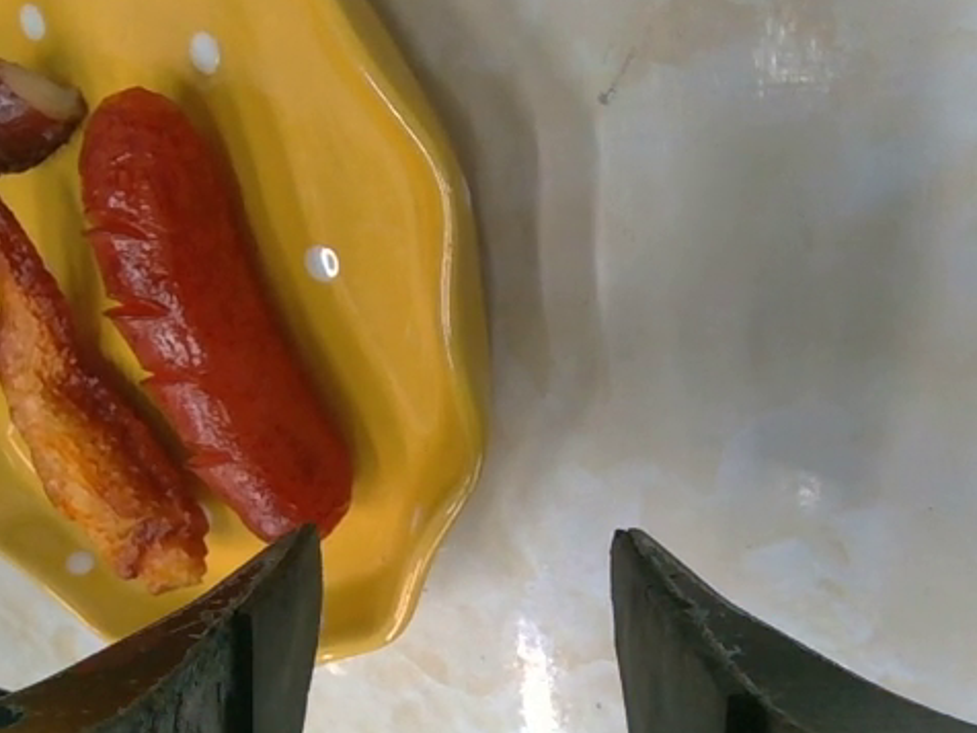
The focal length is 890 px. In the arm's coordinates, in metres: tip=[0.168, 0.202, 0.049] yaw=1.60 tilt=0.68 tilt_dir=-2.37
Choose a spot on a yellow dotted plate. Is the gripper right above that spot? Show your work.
Yellow dotted plate: at (208, 11)
Going straight down, the gripper lands at: (561, 458)
Gap right in the picture ~ -0.070 m
Gap up in the picture ~ 0.084 m
Picture right, in the arm's axes = (cos(yaw), sin(yaw)) = (cos(1.60), sin(1.60)) = (-0.029, 1.000)
Picture up, in the arm's axes = (-sin(yaw), cos(yaw)) = (-1.000, -0.029)
Move = gap right * picture right + gap up * picture up = -0.070 * (-0.029, 1.000) + 0.084 * (-1.000, -0.029) = (-0.082, -0.072) m
New position = tip + move = (0.168, 0.202) + (-0.082, -0.072) = (0.086, 0.130) m
Distance to move = sqrt((-0.082)**2 + (-0.072)**2) = 0.109 m
Lined up (within 0.02 m)? 0.109 >= 0.02, so no
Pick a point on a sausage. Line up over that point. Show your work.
Sausage: at (196, 313)
Going straight down, the gripper lands at: (561, 458)
Gap right in the picture ~ -0.062 m
Gap up in the picture ~ 0.030 m
Picture right, in the arm's axes = (cos(yaw), sin(yaw)) = (cos(1.60), sin(1.60)) = (-0.029, 1.000)
Picture up, in the arm's axes = (-sin(yaw), cos(yaw)) = (-1.000, -0.029)
Move = gap right * picture right + gap up * picture up = -0.062 * (-0.029, 1.000) + 0.030 * (-1.000, -0.029) = (-0.028, -0.063) m
New position = tip + move = (0.168, 0.202) + (-0.028, -0.063) = (0.140, 0.139) m
Distance to move = sqrt((-0.028)**2 + (-0.063)**2) = 0.069 m
Lined up to begin with (within 0.02 m)? 0.069 >= 0.02, so no
